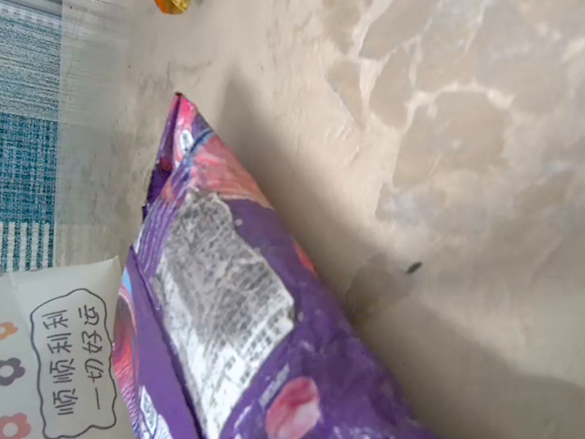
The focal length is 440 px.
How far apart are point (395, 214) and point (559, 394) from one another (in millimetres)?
50

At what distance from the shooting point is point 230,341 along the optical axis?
0.108m

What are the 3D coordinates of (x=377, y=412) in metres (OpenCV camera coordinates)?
(0.016, 0.034, 0.082)

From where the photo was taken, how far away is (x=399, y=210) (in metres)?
0.107

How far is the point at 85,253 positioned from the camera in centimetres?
41.7

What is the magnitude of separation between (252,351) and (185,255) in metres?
0.038

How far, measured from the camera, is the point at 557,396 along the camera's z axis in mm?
74

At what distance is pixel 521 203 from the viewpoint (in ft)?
0.266

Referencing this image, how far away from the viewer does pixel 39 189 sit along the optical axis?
26.03 inches

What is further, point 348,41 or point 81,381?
point 81,381

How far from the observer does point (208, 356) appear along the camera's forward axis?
113 mm

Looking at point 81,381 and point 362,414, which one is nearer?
point 362,414

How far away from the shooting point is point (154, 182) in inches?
6.22

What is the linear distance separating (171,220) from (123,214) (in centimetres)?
19.4

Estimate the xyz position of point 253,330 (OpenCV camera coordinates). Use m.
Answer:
(-0.009, 0.024, 0.104)

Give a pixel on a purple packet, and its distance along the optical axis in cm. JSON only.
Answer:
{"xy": [240, 311], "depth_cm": 10.8}

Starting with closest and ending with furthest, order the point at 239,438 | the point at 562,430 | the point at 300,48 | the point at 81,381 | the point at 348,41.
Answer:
the point at 562,430 < the point at 239,438 < the point at 348,41 < the point at 300,48 < the point at 81,381
